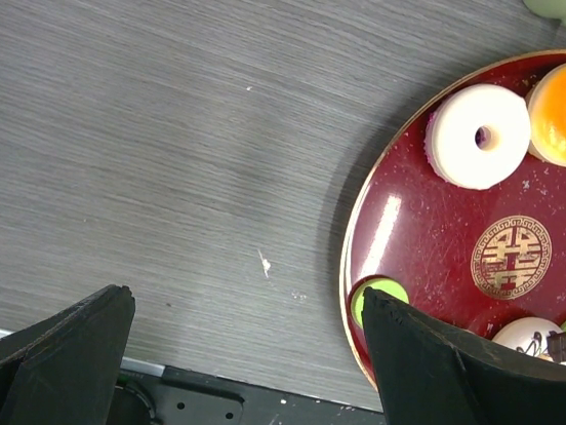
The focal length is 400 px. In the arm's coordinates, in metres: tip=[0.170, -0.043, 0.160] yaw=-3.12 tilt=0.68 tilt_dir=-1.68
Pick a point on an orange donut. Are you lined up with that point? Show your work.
Orange donut: pixel (555, 100)
Spot straight below the gripper: (226, 231)
Gap right in the image ≈ 0.220 m
Gap up in the image ≈ 0.091 m
Image right, in the arm's axes = (cos(yaw), sin(yaw)) = (cos(-3.12), sin(-3.12)) = (-1.000, -0.022)
Image up, in the arm's axes = (-sin(yaw), cos(yaw)) = (0.022, -1.000)
Move = gap right * image right + gap up * image up = 0.220 * (-1.000, -0.022) + 0.091 * (0.022, -1.000) = (-0.218, -0.096) m
New position = tip + move = (0.170, -0.043) + (-0.218, -0.096) = (-0.048, -0.139) m
Distance to move = sqrt((-0.218)^2 + (-0.096)^2) = 0.238 m
Lined up (within 0.02 m)? 0.238 >= 0.02, so no
